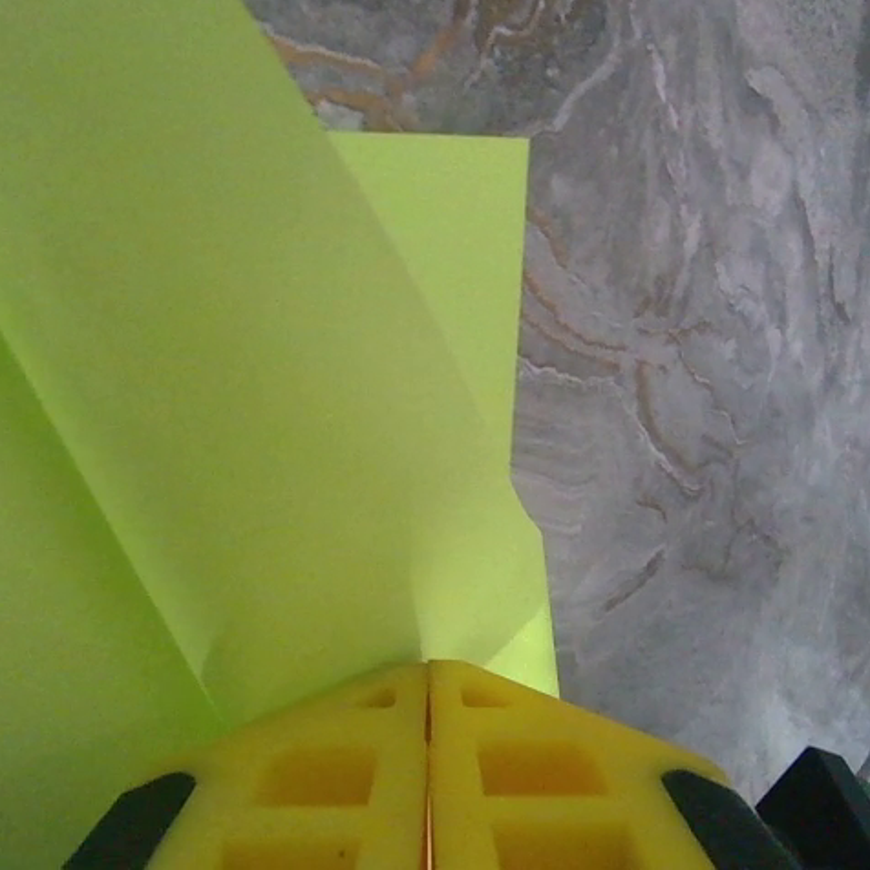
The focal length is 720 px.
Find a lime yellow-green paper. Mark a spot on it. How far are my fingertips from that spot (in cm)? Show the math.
Where the fingertips would meet: pixel (424, 702), depth ≈ 9.3 cm
Lime yellow-green paper: pixel (229, 344), depth ≈ 6.5 cm
Ahead = object depth - fingertip depth = 6.5 - 9.3 = -2.8 cm
Right of the fingertips ≈ -1.8 cm
Down from the fingertips ≈ -4.3 cm
Total distance = sqrt(ahead^2 + right^2 + down^2) = sqrt((-2.8)^2 + (-1.8)^2 + (-4.3)^2) = 5.4 cm
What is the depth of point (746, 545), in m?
0.203
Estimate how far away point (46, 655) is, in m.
0.062
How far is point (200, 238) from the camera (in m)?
0.061
